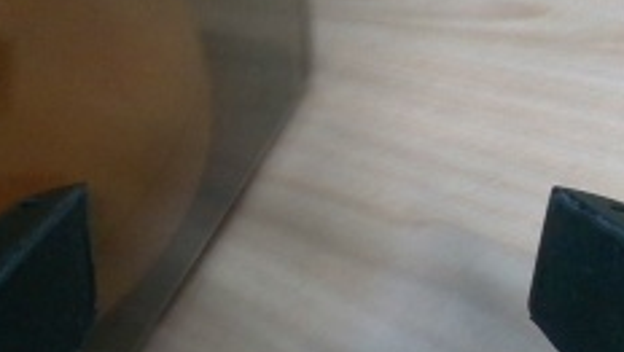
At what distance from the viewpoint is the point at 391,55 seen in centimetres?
19.8

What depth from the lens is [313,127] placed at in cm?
18.1

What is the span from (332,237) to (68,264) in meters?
0.084

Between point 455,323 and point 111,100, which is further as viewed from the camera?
point 455,323

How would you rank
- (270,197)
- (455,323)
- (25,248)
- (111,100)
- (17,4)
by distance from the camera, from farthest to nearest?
(270,197), (455,323), (111,100), (17,4), (25,248)

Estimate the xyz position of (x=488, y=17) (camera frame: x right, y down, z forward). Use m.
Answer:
(0.058, -0.053, 0.204)

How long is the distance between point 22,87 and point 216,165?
6.5cm

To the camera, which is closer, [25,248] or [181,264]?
[25,248]

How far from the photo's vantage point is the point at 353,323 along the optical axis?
0.140 metres

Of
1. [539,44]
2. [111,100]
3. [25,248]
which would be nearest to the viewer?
[25,248]

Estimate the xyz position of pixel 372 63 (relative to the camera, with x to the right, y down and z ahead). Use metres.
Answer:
(0.019, -0.037, 0.196)

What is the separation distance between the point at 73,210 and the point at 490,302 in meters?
0.098

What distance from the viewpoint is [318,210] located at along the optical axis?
0.531 ft

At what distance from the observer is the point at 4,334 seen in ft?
0.212

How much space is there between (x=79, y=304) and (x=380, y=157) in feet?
0.341

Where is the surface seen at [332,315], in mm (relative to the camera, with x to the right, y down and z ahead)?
(5, 34, 142)

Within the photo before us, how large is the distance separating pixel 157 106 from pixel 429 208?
8.0cm

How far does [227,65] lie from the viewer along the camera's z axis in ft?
0.457

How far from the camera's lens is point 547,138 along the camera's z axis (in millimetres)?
168

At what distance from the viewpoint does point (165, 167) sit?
0.438 ft

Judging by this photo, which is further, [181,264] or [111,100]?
[181,264]

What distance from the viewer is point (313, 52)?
0.203 metres

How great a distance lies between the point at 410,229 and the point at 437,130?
36mm
